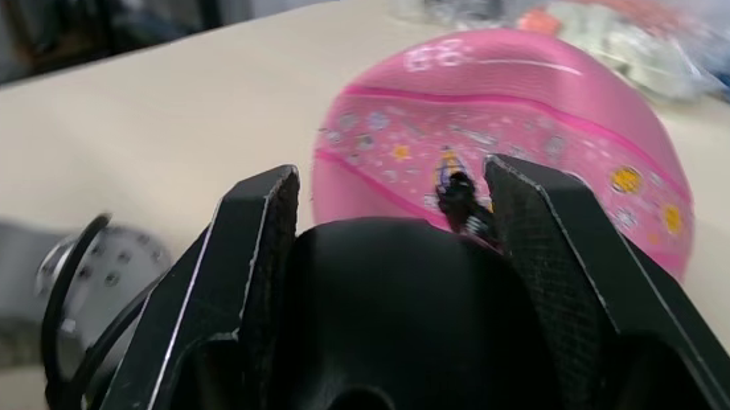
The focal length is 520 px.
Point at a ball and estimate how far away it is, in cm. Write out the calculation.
Location: (513, 143)
Edge pixels: (329, 112), (682, 169)
Span in the image = √((682 - 329)² + (169 - 112)²) = 358 px
Real span ≈ 15.5 cm
Distance = focal length · real span / span in the image = 520 · 15.5 / 358 = 22.5 cm
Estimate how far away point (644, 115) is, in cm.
20.0
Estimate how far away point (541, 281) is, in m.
0.07
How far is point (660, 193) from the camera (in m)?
0.18
